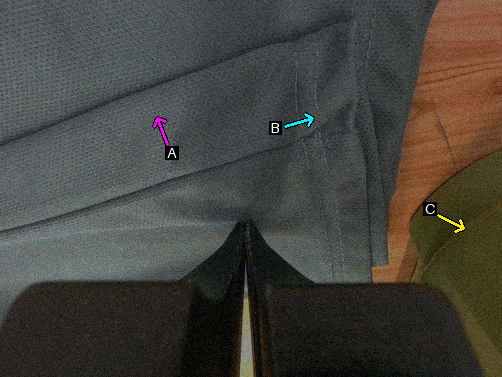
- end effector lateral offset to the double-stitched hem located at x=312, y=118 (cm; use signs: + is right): +3
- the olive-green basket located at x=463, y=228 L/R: right
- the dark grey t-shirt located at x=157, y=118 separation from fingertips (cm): 7
